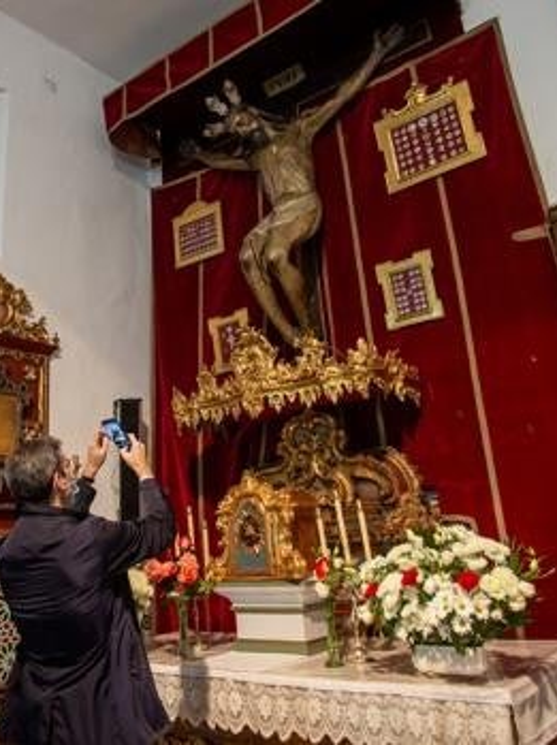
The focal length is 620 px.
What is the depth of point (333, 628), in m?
2.617
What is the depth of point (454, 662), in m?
2.189
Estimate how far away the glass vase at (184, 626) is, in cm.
301.6
